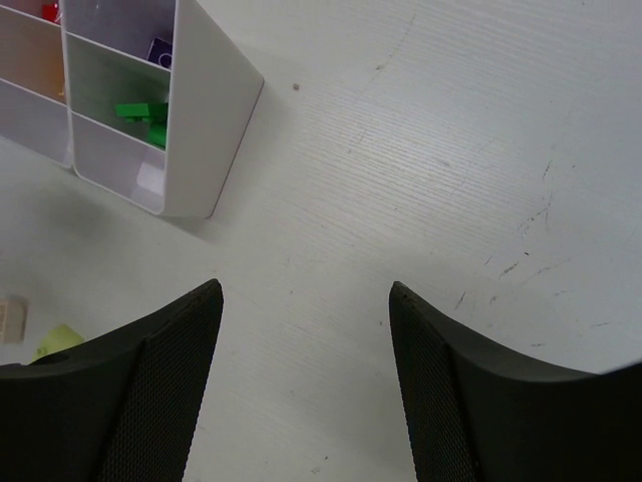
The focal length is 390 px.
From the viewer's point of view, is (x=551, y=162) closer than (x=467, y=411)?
No

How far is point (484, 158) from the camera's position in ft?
1.00

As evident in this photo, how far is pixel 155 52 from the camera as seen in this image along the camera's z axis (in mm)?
336

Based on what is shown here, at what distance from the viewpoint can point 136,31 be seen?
0.32 m

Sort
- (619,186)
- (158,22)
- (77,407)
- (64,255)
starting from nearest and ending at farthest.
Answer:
(77,407) → (619,186) → (158,22) → (64,255)

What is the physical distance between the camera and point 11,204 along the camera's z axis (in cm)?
43.2

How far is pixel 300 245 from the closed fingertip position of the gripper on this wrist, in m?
0.20

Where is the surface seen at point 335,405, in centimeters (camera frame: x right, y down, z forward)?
(1.2, 13.6, 33.7)

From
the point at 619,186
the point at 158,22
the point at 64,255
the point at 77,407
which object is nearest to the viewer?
the point at 77,407

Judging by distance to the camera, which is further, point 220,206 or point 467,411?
point 220,206

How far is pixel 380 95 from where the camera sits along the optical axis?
0.33m

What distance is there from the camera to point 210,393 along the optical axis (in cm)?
36.8

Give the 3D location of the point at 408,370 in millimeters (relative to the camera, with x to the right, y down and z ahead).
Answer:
(26, 37, 117)

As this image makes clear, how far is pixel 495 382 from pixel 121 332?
0.271 ft

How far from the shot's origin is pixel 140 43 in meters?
0.33

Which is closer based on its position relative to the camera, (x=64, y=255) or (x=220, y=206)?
(x=220, y=206)

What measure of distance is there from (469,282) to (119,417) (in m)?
0.28

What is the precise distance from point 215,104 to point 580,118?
0.900 feet

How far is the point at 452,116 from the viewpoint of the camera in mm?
312

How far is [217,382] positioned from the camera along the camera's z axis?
0.37m

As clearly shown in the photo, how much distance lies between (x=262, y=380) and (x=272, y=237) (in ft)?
0.42

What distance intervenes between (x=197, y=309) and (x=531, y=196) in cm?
27.2

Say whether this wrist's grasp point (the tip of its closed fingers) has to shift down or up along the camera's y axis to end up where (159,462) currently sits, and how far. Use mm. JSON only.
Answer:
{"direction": "down", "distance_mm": 36}

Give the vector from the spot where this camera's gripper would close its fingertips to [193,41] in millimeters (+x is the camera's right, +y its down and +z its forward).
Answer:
(-76, -149, 102)

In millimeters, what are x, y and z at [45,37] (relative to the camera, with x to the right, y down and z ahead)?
(-236, -179, 332)

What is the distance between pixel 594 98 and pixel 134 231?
1.348 feet

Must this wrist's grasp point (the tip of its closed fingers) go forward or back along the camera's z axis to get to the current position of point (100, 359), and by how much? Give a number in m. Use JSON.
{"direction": "back", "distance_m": 0.075}
